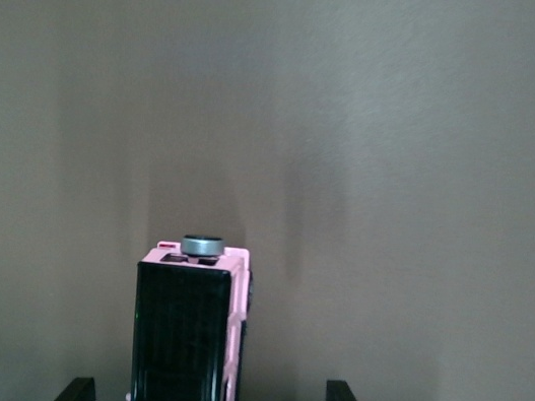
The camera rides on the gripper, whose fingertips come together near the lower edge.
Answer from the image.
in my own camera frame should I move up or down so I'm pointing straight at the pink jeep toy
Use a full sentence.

To be aimed dead at the pink jeep toy, I should move in my camera view up.

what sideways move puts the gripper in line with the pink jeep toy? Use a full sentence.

The TCP must translate sideways to align with the pink jeep toy, by 0.3 in to the left.

